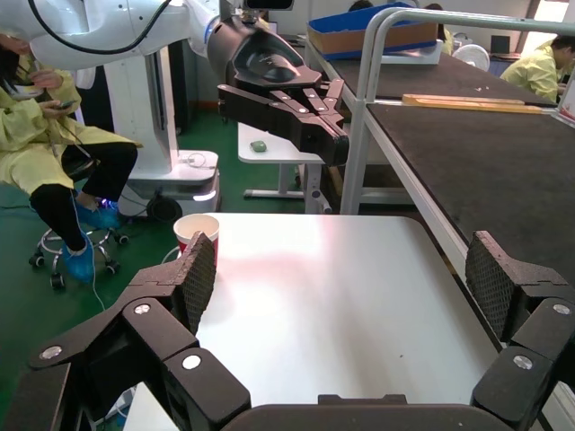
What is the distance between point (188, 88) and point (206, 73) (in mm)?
338

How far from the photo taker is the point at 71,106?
1789 mm

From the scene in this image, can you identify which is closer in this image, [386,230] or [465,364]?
[465,364]

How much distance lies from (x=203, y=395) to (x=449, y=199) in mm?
625

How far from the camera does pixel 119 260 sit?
2.106 metres

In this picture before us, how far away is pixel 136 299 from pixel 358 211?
124.7 cm

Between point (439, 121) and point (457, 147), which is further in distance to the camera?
point (439, 121)

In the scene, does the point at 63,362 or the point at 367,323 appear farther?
the point at 367,323

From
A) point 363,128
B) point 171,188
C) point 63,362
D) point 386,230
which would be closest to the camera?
point 63,362

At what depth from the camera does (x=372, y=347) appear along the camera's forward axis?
647 mm

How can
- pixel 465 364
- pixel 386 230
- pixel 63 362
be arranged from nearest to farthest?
1. pixel 63 362
2. pixel 465 364
3. pixel 386 230

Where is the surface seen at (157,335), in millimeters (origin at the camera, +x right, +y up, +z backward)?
(-30, -28, -91)

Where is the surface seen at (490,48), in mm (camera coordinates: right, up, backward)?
(2470, 2024, -4588)

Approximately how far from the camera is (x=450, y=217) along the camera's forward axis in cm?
58.0

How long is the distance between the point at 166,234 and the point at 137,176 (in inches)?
14.40

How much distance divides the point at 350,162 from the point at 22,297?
1.639 m

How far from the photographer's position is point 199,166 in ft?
7.809

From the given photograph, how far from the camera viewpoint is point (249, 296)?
2.455 ft

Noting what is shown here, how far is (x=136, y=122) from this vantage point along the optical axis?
2122 mm

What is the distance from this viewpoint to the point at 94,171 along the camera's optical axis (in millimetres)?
1928

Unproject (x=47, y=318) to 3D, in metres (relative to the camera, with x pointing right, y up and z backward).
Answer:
(-1.035, -0.445, -1.748)

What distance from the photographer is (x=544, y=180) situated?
71.0cm

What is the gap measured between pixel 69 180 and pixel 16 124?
295 millimetres
